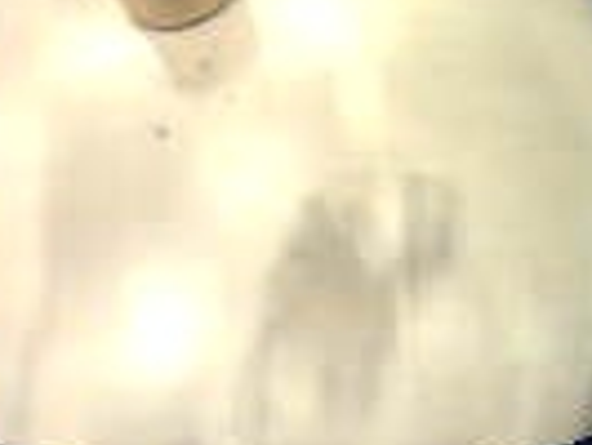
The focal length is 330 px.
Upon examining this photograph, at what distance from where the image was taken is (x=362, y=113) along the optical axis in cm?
26.2

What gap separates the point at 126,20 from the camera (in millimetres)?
261

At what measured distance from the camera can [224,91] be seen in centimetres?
25.7

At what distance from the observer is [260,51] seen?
263mm

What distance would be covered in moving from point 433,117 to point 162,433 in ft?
1.089

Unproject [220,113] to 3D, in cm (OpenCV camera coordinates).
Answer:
(-5.4, -8.6, 25.5)

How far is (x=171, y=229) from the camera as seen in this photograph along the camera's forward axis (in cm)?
24.2

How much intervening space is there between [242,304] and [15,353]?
22.6cm

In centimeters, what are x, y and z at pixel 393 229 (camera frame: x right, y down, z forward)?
(7.1, 0.4, 25.3)

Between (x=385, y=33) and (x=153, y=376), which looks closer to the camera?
(x=153, y=376)

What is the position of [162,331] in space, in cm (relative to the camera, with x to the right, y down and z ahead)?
(-9.9, 8.4, 23.2)

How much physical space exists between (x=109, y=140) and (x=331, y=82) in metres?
0.184

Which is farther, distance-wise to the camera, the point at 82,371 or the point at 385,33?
the point at 385,33

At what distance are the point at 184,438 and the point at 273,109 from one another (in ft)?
0.889

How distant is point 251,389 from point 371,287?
116 mm

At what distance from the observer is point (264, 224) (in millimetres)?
247

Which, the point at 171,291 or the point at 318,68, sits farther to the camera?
the point at 318,68

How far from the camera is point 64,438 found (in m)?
0.211

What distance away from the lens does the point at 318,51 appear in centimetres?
26.6

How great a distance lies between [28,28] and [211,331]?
0.366m

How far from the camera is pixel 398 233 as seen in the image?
25.3 cm
